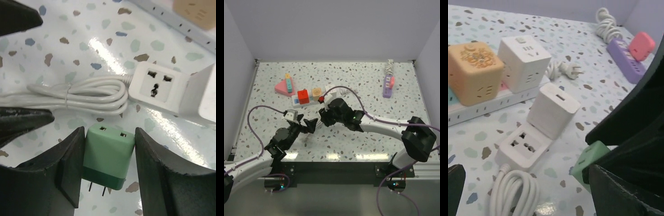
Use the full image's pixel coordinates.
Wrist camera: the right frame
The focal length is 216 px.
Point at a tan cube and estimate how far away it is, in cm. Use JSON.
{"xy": [474, 71], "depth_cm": 24.9}
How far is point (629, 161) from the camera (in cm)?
14.7
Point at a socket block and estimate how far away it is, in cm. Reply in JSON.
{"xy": [523, 146], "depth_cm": 27.9}
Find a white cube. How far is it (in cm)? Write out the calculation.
Position in the image: (523, 55)
Edges: (520, 36), (531, 88)
Size in pixels = sqrt((531 - 520)^2 + (88 - 36)^2) = 53 px
True size ≈ 8.0 cm
Distance = focal length * true size / size in pixels = 216 * 8.0 / 53 = 32.6 cm
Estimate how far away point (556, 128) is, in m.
0.28
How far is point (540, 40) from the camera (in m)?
0.53
